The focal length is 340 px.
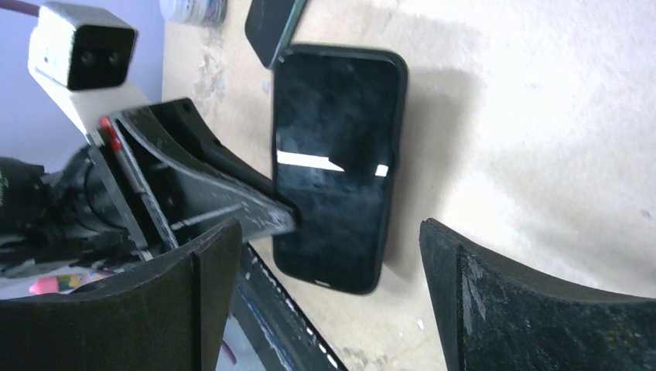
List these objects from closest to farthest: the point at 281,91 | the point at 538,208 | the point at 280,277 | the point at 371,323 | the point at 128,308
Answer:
the point at 128,308
the point at 538,208
the point at 281,91
the point at 371,323
the point at 280,277

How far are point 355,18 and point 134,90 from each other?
16.1cm

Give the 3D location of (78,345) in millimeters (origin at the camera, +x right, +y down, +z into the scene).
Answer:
(-43, 26, 55)

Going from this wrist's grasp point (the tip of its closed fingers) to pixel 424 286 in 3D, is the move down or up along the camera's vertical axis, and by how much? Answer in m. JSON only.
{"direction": "down", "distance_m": 0.047}

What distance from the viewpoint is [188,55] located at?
47.8 cm

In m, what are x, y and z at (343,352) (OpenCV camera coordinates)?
(0.008, 0.140, 0.290)

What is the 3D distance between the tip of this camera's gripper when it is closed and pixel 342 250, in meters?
0.068

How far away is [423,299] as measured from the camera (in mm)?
220

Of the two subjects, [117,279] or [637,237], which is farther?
[637,237]

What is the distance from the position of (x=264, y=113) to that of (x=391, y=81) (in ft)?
0.652

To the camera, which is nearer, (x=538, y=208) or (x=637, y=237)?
(x=637, y=237)

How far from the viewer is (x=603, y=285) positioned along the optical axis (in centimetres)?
14.6

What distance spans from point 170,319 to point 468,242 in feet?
0.304

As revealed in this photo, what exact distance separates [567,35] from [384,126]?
0.294 ft

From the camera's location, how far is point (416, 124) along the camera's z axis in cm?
20.9

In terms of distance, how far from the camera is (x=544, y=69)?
0.505ft

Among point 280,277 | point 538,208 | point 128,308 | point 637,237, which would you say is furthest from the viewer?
point 280,277

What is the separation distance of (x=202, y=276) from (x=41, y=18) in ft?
0.608

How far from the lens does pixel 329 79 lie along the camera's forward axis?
0.587 ft

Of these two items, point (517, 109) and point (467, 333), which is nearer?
point (467, 333)

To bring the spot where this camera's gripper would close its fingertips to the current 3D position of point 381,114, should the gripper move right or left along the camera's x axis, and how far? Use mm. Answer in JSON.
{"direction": "right", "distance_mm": 26}

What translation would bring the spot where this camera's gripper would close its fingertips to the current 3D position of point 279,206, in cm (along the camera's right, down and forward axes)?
(-3.2, -0.6, 5.8)

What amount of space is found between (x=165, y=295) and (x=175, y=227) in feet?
0.468

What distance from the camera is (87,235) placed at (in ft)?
0.859

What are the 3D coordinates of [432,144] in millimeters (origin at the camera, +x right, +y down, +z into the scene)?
(59, -28, 202)

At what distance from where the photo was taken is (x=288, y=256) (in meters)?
0.228

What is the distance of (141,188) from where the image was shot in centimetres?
20.6
